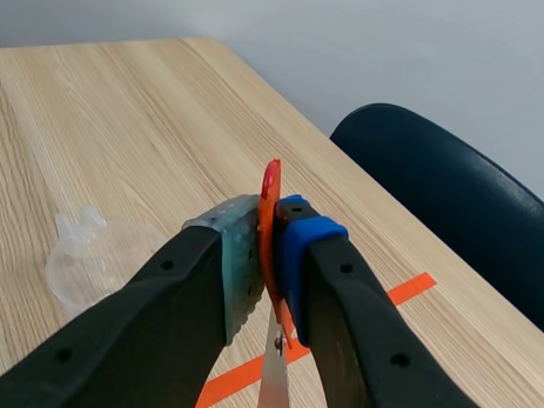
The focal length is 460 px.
[request] What's the distance to the surface at <329, 34> from the camera position? [cm] Write numbers in words.
[reply] Ninety-one centimetres.
[request] Does the gap between the lens and the surface at <482, 158> exceed 30 centimetres? Yes or no?
[reply] Yes.
[request] What's the depth of the surface at <418, 222> in this frame? [cm] Write numbers in words.
[reply] Sixty centimetres.
[request] If you stretched a string from the surface at <494, 247> straight to the surface at <482, 158>, how long would it be? [cm] Write numbers in words.
[reply] Thirteen centimetres.
[request] How much distance lies between the surface at <102, 12> and the surface at <418, 222>, point to point? [cm] Write numbers in words.
[reply] Seventy-two centimetres.
